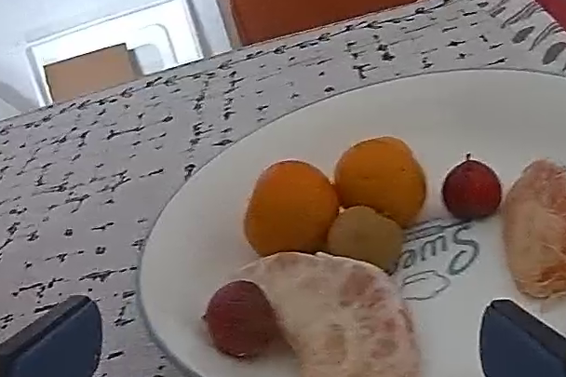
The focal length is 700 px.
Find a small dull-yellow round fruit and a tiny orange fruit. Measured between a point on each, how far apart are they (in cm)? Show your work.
Small dull-yellow round fruit: at (362, 234), depth ≈ 26.1 cm
Tiny orange fruit: at (295, 204), depth ≈ 27.1 cm
Difference in the image plane ≈ 2.7 cm
Depth difference = 27.1 - 26.1 = 1.0 cm
Total distance = sqrt(difference in the image plane^2 + depth difference^2) = sqrt(2.7^2 + 1.0^2) = 2.9 cm
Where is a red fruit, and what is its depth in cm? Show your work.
Pixel: (471, 187)
Edge pixels: (450, 171), (493, 213)
Size in the image = sqrt((493 - 450)^2 + (213 - 171)^2) = 60 px
Physical size ≈ 2.5 cm
Distance = focal length * physical size / size in the image = 700 * 2.5 / 60 = 29.2 cm
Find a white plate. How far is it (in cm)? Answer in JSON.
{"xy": [497, 116], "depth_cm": 31.0}
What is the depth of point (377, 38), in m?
0.502
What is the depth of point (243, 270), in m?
0.268
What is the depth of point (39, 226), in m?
0.383
